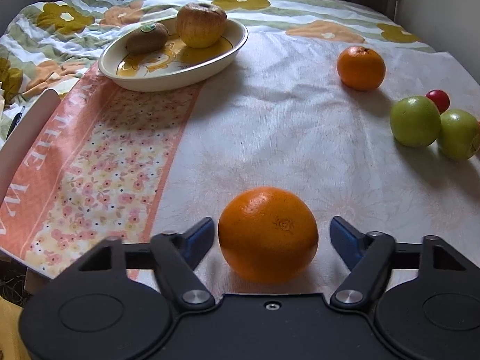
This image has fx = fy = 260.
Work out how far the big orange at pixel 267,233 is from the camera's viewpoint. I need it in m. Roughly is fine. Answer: 0.12 meters
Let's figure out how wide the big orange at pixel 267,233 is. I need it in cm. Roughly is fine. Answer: 5 centimeters
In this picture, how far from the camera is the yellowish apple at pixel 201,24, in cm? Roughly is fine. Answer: 29 centimeters
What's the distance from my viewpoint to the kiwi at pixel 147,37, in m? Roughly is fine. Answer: 0.30 meters
